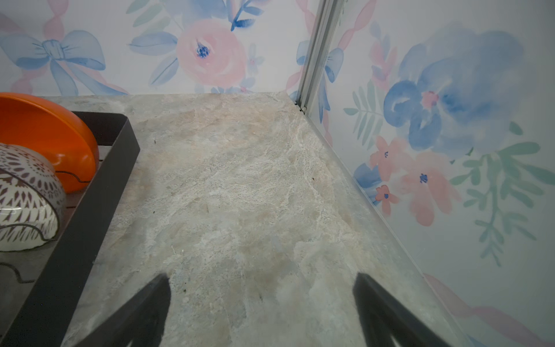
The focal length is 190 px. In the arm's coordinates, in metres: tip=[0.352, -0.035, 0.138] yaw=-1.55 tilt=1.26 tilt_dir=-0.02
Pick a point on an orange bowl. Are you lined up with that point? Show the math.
Orange bowl: pixel (41, 127)
Spot straight below the gripper: (245, 332)
Offset right in the image ~ -0.236 m
Offset up in the image ~ 0.155 m
Image right, in the arm's axes = (cos(yaw), sin(yaw)) = (cos(-1.55), sin(-1.55)) = (0.021, -1.000)
Image up, in the arm's axes = (-sin(yaw), cos(yaw)) = (1.000, 0.021)
Move = offset right * image right + offset up * image up = -0.236 * (0.021, -1.000) + 0.155 * (1.000, 0.021) = (0.150, 0.239) m
Target = tip + move = (0.352, -0.035) + (0.150, 0.239) = (0.502, 0.204) m
Length of the move = sqrt(0.150**2 + 0.239**2) = 0.282 m
Lined up (within 0.02 m)? 0.282 >= 0.02, so no
